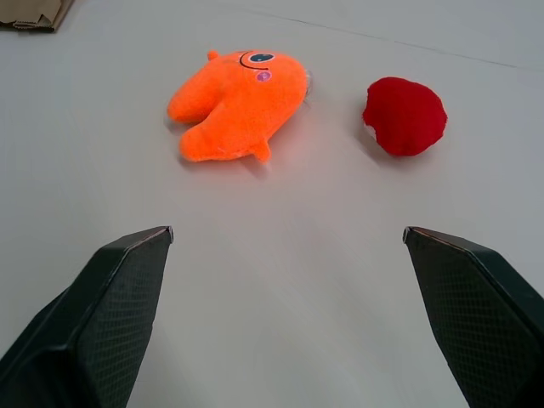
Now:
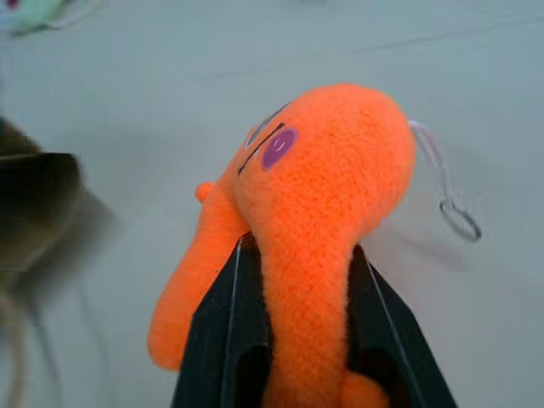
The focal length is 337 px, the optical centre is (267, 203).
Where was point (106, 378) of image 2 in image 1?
[32, 144]
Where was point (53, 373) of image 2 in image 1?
out of view
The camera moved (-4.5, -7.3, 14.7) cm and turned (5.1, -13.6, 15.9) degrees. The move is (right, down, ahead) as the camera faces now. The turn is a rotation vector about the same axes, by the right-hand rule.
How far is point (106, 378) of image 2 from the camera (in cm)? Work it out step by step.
Match in image 1: (32, 144)
Lens distortion: small
Corrected for the turn = (32, 144) rotated by (-5.1, 13.6, -15.9) degrees = (133, 227)
Disparity in y = 227 - 378 = -151 px
Pixels from centre = 227 - 203 = 24 px
Depth = (focal length · move down - pixels from centre · move ahead) / disparity = (337 · (-7.3) - 24 · 14.7) / (-151) = (-2460.1 - 352.8) / (-151) = -2812.9 / (-151) = 18.6 cm
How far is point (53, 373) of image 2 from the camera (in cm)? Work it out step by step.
Match in image 1: out of view, so can't triangulate
Estimated depth ≈ 19.8 cm
